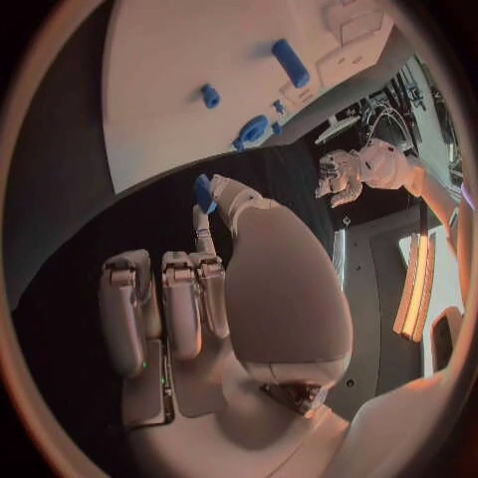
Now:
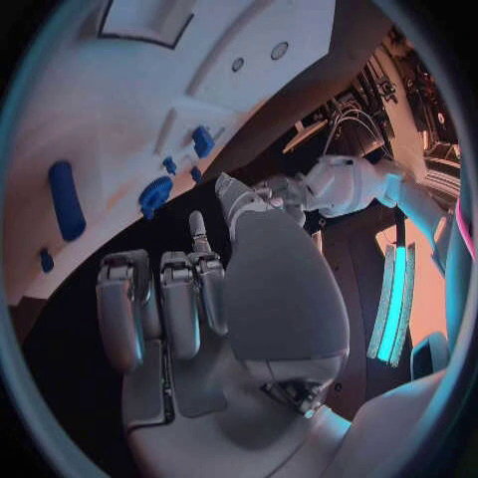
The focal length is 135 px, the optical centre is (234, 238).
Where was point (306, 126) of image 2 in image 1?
[339, 121]
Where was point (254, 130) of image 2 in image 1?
[315, 108]
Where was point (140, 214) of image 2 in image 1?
[227, 148]
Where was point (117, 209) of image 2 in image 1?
[230, 123]
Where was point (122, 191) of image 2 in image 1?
[248, 106]
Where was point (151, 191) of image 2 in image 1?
[257, 122]
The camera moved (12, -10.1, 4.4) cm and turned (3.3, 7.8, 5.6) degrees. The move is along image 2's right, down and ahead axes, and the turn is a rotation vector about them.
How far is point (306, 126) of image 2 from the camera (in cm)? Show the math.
Match in image 1: (339, 121)
Lens distortion: too large to triangulate
Depth by eye: about 111.2 cm
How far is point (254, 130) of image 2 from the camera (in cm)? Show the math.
Match in image 1: (315, 108)
Lens distortion: too large to triangulate
Depth by eye: about 29.0 cm
